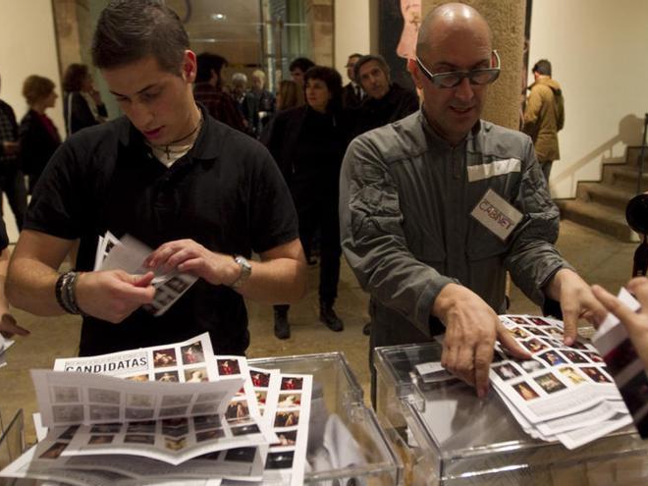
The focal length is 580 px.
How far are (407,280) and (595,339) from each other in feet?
2.10

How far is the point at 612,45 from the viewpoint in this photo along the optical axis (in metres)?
7.38

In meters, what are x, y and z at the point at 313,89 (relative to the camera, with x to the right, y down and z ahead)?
(-0.07, -1.04, 3.93)

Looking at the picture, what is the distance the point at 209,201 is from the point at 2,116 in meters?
4.49

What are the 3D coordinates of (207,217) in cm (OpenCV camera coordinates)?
(-27, -6, 137)

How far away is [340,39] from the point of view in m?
7.04

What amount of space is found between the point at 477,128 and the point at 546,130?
5465 mm

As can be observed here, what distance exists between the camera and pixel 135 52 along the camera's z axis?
4.10 ft

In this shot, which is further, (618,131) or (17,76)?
(618,131)

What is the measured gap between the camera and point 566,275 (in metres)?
1.32

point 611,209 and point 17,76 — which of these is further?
point 611,209

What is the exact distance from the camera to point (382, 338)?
5.63 feet

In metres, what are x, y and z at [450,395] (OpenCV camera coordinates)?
(0.23, 0.28, 1.07)

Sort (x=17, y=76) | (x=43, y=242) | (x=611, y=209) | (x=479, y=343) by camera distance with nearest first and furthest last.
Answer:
(x=479, y=343)
(x=43, y=242)
(x=17, y=76)
(x=611, y=209)

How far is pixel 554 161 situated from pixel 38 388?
7724 mm

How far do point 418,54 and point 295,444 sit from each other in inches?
40.0

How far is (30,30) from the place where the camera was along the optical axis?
5.55m

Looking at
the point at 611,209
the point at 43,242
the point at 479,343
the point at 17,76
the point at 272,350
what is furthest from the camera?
the point at 611,209

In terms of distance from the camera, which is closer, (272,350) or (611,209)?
(272,350)

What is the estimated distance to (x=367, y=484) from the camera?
90 centimetres

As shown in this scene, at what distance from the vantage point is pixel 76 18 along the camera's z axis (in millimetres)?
5602

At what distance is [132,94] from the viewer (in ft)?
4.22

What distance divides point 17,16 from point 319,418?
19.1ft
